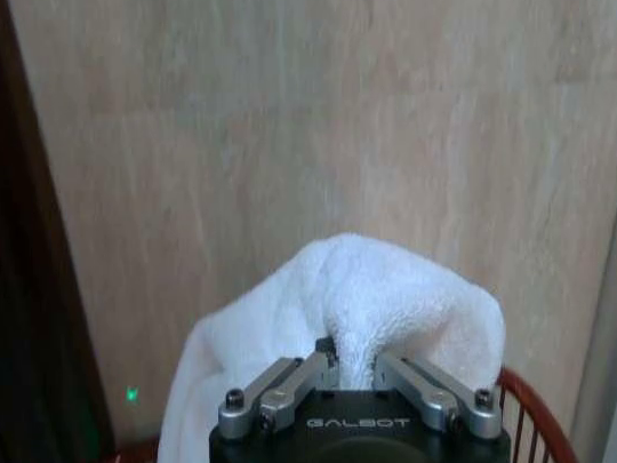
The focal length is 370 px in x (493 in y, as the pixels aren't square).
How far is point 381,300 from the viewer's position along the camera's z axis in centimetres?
17.5

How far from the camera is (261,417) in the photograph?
126 mm

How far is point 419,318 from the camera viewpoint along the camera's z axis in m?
0.17

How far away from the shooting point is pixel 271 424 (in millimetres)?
122

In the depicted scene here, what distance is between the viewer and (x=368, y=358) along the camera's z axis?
0.550ft

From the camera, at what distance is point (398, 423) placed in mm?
125

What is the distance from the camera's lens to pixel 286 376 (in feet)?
0.49
